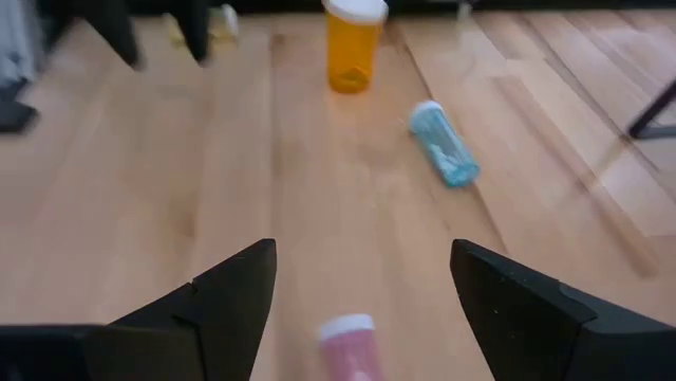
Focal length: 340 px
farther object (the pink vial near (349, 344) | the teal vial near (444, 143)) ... the teal vial
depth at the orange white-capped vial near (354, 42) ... 26.1 centimetres
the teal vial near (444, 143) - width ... 2.5 centimetres
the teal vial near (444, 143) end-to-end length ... 6.7 centimetres
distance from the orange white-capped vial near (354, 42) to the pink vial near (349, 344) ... 21.2 centimetres
